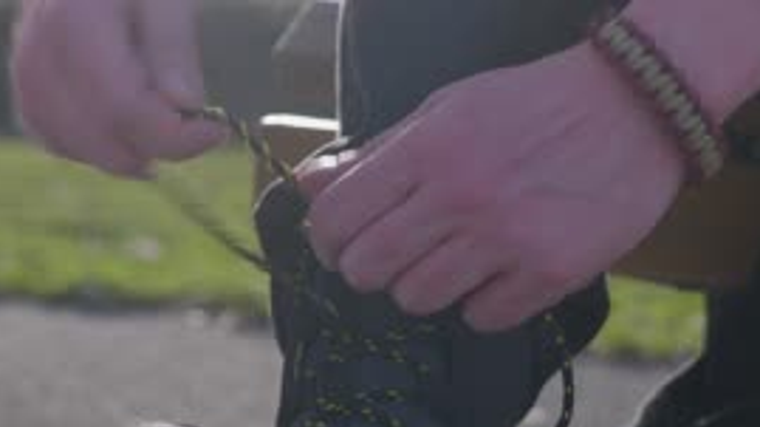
Question: How long do you think the beaded bracelet is? Measure in cm.
Answer: ~7.0 centimeters

Question: Estimate depth: the beaded bracelet. Measure in cm.
Answer: ~106.1 centimeters

